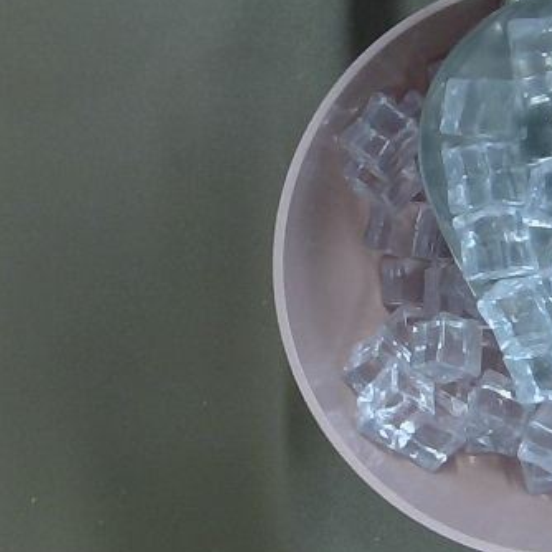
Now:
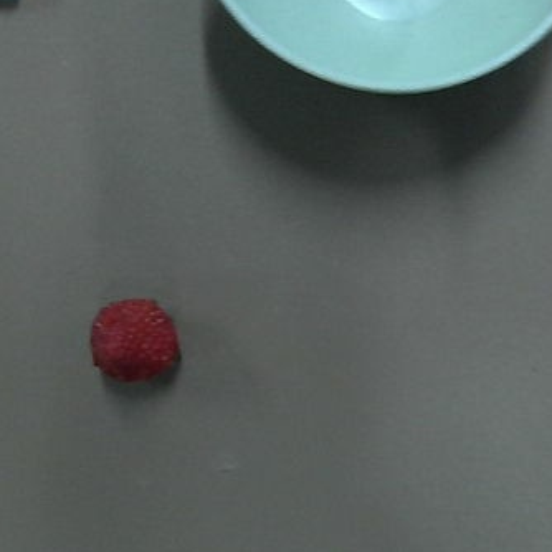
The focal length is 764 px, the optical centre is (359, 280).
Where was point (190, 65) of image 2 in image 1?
out of view
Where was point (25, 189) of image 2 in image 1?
out of view
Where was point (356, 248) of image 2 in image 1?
out of view
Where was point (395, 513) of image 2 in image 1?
out of view
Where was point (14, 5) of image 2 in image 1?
out of view
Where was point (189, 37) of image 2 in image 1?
out of view
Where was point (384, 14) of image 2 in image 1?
out of view
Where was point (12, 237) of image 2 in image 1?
out of view
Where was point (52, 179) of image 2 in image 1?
out of view
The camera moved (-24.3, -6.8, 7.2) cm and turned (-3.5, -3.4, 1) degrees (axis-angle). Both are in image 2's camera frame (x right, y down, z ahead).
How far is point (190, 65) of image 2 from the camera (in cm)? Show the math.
Match in image 1: out of view, so can't triangulate
Depth ≈ 28.7 cm
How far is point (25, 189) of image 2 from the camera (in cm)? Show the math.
Match in image 1: out of view, so can't triangulate
Depth ≈ 29.0 cm
